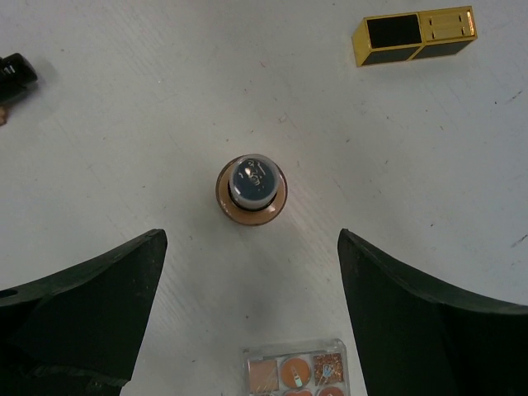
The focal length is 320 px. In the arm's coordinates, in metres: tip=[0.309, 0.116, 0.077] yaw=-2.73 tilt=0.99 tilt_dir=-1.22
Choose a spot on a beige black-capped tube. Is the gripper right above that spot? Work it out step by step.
Beige black-capped tube: at (252, 190)
Where the gripper would land: (246, 237)
Offset right in the image ≈ -0.001 m
Offset up in the image ≈ 0.018 m
Image right, in the arm's axes = (cos(yaw), sin(yaw)) = (cos(-2.73), sin(-2.73)) = (-0.916, -0.400)
Image up, in the arm's axes = (-sin(yaw), cos(yaw)) = (0.400, -0.916)
Move = offset right × image right + offset up × image up = -0.001 × (-0.916, -0.400) + 0.018 × (0.400, -0.916) = (0.008, -0.016) m
Target = tip + move = (0.309, 0.116) + (0.008, -0.016) = (0.317, 0.100) m
Length of the move = √(0.008² + (-0.016)²) = 0.018 m
Lined up (within 0.02 m)? 0.018 < 0.02, so yes
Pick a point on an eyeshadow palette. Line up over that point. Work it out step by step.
Eyeshadow palette: at (297, 373)
Where the gripper would land: (246, 237)
Offset right in the image ≈ 0.034 m
Offset up in the image ≈ -0.087 m
Image right, in the arm's axes = (cos(yaw), sin(yaw)) = (cos(-2.73), sin(-2.73)) = (-0.916, -0.400)
Image up, in the arm's axes = (-sin(yaw), cos(yaw)) = (0.400, -0.916)
Move = offset right × image right + offset up × image up = 0.034 × (-0.916, -0.400) + (-0.087) × (0.400, -0.916) = (-0.066, 0.066) m
Target = tip + move = (0.309, 0.116) + (-0.066, 0.066) = (0.243, 0.182) m
Length of the move = √((-0.066)² + 0.066²) = 0.093 m
Lined up before moving (within 0.02 m)? 0.093 ≥ 0.02, so no
